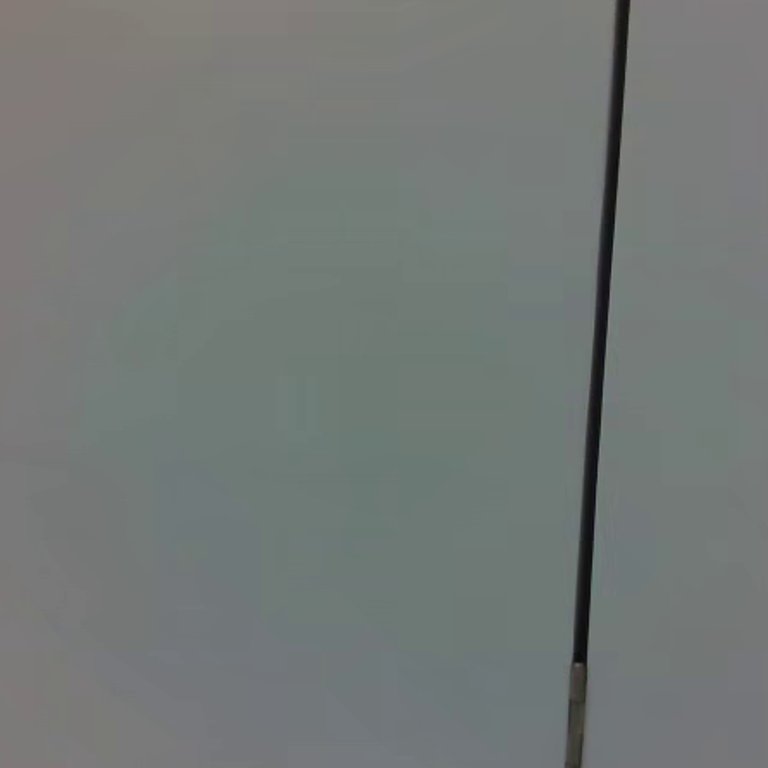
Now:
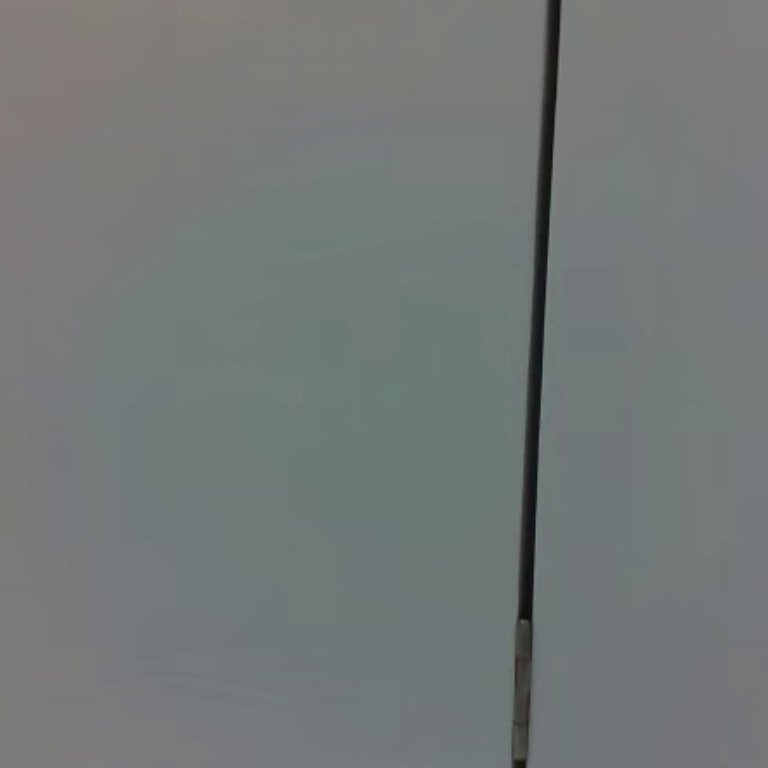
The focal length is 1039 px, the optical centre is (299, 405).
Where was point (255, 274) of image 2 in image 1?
[323, 320]
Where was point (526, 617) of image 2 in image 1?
[580, 660]
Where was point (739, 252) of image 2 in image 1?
out of view
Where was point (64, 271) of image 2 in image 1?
[139, 313]
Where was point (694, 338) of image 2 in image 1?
[752, 392]
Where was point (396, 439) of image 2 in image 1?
[456, 483]
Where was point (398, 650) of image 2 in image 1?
[453, 688]
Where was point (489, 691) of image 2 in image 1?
[543, 732]
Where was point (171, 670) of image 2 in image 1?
[230, 701]
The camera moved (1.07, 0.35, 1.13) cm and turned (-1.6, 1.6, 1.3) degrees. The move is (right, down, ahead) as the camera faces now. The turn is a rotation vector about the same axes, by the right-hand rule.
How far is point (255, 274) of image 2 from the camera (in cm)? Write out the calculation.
Same point in image 1: (323, 320)
Lens distortion: small
Corrected for the turn = (323, 320) rotated by (1.6, -1.6, -1.3) degrees = (292, 291)
Disparity in x = 292 - 255 = 37 px
Pixels from centre = 292 - 299 = -7 px
Depth = (focal length * move right - pixels from centre * move ahead) / disparity = (1039 * 1.07 - (-7) * 1.13) / 37 = (1111.73 - (-7.91)) / 37 = 1119.64 / 37 = 30.3 cm
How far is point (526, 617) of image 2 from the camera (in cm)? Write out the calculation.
Same point in image 1: (580, 660)
Lens distortion: small
Corrected for the turn = (580, 660) rotated by (1.6, -1.6, -1.3) degrees = (553, 622)
Disparity in x = 553 - 526 = 27 px
Pixels from centre = 553 - 299 = 254 px
Depth = (focal length * move right - pixels from centre * move ahead) / disparity = (1039 * 1.07 - 254 * 1.13) / 27 = (1111.73 - 287.02) / 27 = 824.71 / 27 = 30.5 cm
